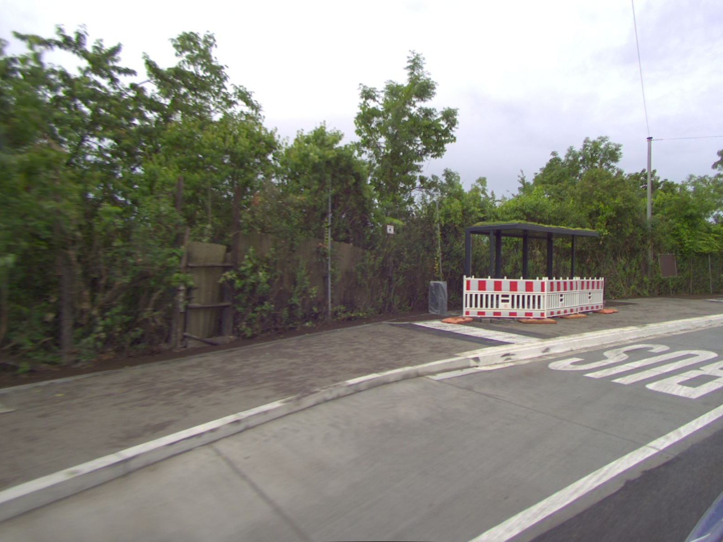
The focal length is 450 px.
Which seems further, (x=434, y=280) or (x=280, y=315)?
(x=434, y=280)

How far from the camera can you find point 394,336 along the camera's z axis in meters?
8.58

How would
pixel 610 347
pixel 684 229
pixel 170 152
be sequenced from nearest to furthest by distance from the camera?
pixel 610 347
pixel 170 152
pixel 684 229

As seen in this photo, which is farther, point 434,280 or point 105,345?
point 434,280

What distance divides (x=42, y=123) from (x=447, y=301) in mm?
11049

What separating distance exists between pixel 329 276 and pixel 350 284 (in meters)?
0.79

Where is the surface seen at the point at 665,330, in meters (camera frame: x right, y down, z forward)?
(7.44, 1.40, 10.66)

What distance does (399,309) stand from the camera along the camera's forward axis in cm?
1188

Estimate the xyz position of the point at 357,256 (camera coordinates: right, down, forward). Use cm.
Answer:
(-9, -34, 1066)

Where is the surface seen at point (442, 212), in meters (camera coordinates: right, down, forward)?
(2.56, -1.79, 14.00)

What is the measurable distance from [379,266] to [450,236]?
13.2 ft

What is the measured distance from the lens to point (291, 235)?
8856mm

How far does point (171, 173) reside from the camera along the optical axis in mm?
8856

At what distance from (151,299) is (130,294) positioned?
0.98 m

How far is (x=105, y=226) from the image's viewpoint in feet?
19.2

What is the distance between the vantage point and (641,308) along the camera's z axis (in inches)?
593

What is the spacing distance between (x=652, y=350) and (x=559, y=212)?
11755 mm

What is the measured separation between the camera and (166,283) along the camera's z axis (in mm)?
6776

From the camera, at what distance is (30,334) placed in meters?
5.68

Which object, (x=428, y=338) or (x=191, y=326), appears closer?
(x=191, y=326)

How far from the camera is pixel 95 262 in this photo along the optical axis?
597 centimetres

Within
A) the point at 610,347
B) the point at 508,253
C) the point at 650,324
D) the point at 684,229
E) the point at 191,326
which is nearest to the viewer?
the point at 191,326

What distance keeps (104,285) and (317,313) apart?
171 inches
